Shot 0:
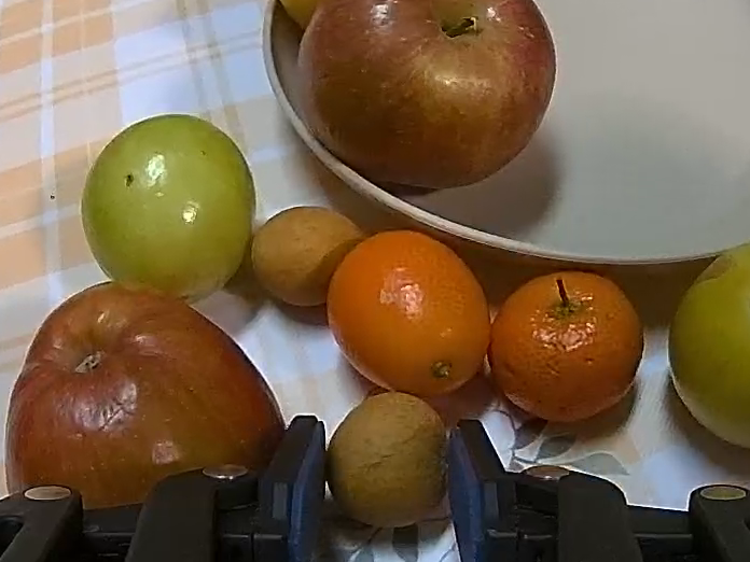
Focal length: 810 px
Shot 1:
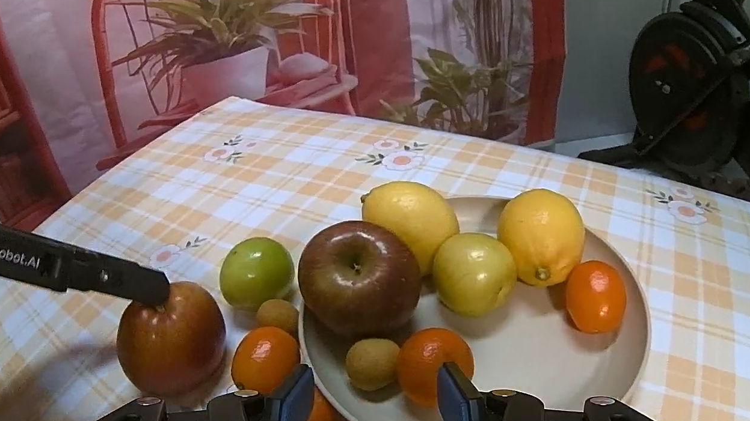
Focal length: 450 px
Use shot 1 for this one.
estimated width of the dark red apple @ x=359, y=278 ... 6.0 centimeters
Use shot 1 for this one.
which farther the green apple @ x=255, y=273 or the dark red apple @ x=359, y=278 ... the green apple
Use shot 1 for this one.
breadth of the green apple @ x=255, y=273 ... 4.9 centimeters
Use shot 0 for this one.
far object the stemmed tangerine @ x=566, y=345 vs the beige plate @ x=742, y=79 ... the beige plate
